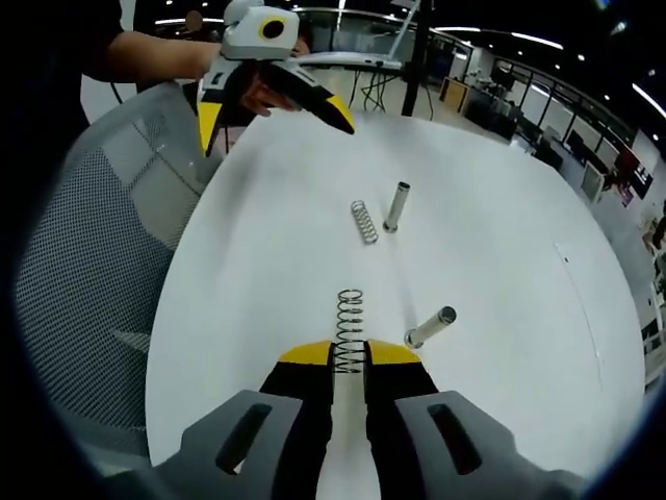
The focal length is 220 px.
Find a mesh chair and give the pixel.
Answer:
(95, 240)

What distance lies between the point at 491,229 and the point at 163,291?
40.5 cm

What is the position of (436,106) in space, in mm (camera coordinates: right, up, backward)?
(2100, 3072, -3866)

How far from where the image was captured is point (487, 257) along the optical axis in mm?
227

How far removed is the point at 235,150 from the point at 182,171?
0.119 m

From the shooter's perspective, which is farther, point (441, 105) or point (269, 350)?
point (441, 105)

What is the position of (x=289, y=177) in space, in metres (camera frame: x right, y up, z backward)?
(-0.070, 0.091, -0.281)

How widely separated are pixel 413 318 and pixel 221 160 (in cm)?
35.7

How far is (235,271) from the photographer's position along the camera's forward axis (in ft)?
0.605

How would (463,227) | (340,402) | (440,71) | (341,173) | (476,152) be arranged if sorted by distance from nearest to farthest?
(340,402), (463,227), (341,173), (476,152), (440,71)

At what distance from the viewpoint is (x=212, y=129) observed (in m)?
0.127

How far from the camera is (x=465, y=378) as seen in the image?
139 mm

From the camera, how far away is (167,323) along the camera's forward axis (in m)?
0.140

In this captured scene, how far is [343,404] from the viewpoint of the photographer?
0.413 feet

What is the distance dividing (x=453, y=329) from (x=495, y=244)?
15.2 cm

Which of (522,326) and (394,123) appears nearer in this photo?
(522,326)

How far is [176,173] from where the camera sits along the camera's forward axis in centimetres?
22.0

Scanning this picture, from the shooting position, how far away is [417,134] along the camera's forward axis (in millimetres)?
448
